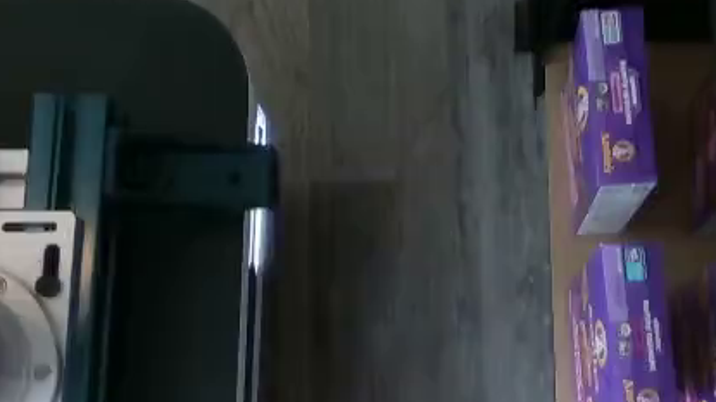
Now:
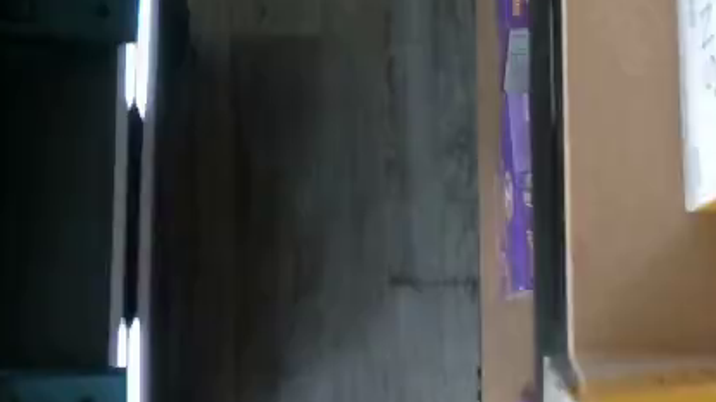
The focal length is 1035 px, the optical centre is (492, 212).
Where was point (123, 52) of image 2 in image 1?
[251, 217]
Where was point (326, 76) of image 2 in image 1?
[401, 220]
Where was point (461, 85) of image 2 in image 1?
[530, 227]
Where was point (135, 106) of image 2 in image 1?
[252, 264]
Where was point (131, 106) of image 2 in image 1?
[251, 265]
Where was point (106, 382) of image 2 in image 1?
out of view
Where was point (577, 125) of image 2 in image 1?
out of view
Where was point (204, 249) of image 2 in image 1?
[282, 390]
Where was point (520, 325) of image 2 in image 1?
out of view
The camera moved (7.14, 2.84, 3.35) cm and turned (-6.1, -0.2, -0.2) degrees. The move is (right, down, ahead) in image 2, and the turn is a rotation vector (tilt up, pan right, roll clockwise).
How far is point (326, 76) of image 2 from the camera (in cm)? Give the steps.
Same point in image 1: (401, 220)
Lens distortion: small
Corrected for the turn = (401, 220) rotated by (6.1, 0.2, 0.2) degrees = (404, 109)
Parallax in x = 404 - 326 = 78 px
Pixels from centre = 404 - 492 = -88 px
Depth = (focal length * move right - pixels from centre * move ahead) / parallax = (1035 * 7.14 - (-88) * 3.35) / 78 = (7389.9 - (-294.8)) / 78 = 7684.7 / 78 = 98.5 cm
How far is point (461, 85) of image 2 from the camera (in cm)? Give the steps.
Same point in image 1: (530, 227)
Lens distortion: small
Corrected for the turn = (530, 227) rotated by (6.1, 0.2, 0.2) degrees = (534, 117)
Parallax in x = 534 - 461 = 73 px
Pixels from centre = 534 - 492 = 42 px
Depth = (focal length * move right - pixels from centre * move ahead) / parallax = (1035 * 7.14 - 42 * 3.35) / 73 = (7389.9 - 140.7) / 73 = 7249.2 / 73 = 99.3 cm
